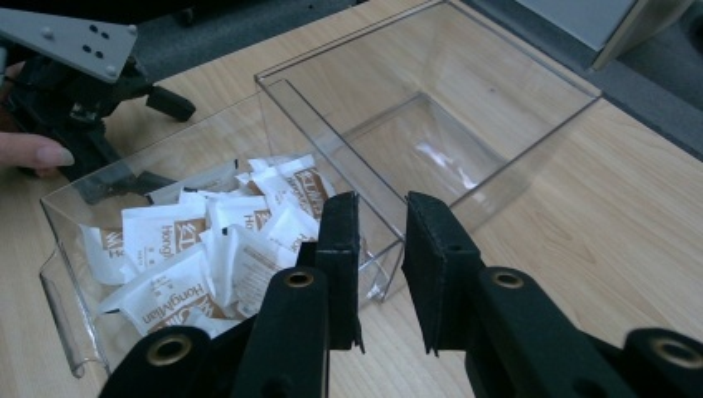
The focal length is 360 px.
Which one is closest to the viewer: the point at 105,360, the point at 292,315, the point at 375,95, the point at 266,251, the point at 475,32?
the point at 292,315

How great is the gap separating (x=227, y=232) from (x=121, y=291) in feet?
0.205

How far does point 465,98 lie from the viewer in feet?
1.183

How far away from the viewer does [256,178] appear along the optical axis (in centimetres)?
26.5

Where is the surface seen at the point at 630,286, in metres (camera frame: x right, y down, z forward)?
(0.228, 0.071, 0.292)

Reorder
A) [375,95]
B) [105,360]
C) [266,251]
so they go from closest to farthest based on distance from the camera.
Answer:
[105,360] < [266,251] < [375,95]

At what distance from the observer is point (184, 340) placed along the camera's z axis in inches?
2.26

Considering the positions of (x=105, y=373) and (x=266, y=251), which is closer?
(x=266, y=251)

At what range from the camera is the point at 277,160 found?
0.287 metres

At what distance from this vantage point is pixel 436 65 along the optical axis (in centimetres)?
36.6

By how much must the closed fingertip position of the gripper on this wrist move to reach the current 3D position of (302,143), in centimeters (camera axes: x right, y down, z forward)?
(-4.1, -4.3, 12.9)

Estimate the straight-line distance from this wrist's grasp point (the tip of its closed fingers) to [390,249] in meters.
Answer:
0.080

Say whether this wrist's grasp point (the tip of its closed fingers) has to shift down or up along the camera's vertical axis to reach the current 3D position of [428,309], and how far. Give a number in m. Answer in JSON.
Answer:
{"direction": "down", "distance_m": 0.019}

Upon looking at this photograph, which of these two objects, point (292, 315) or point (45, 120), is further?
point (45, 120)

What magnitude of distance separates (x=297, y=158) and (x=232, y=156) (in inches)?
2.17

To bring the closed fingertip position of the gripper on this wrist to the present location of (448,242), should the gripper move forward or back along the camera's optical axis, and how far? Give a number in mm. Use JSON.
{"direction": "back", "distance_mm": 35}

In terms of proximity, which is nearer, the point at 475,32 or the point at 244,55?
the point at 475,32

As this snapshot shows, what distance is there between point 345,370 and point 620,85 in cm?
155.6

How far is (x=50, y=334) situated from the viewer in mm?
258

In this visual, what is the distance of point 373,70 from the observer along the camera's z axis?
32.5 centimetres

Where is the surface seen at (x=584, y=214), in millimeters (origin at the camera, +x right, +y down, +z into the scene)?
(213, 15, 326)

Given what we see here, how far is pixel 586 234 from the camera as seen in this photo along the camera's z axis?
315 millimetres

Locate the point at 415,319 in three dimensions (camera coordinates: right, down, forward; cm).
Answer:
(4.9, 9.1, 27.1)

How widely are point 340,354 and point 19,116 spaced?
27.5cm

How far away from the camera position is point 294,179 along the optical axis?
10.48 inches

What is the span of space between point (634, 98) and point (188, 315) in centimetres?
160.3

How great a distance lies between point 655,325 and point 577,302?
2.29 inches
